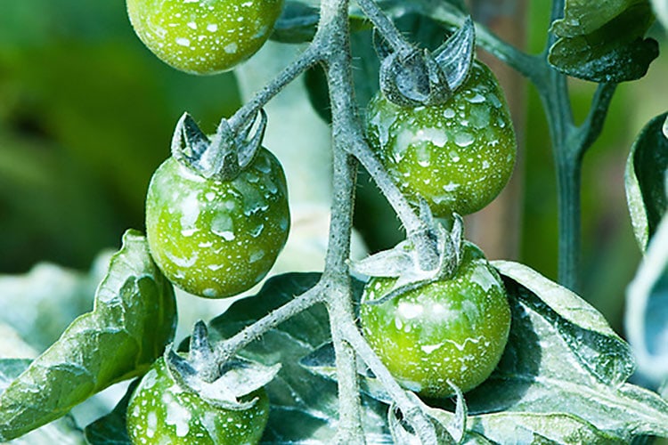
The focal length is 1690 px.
Q1. Is the small tomato at bottom at x=440, y=327's width bigger than 1.8 in?
A1. No.

Q2. Ignore everything else; how wide is the tomato calyx at x=216, y=373? Reply in plain English.
A2. Best guess: 0.7 in.

Q3. Is the width of the green tomato at x=447, y=145 above 2 in?
A3. No.

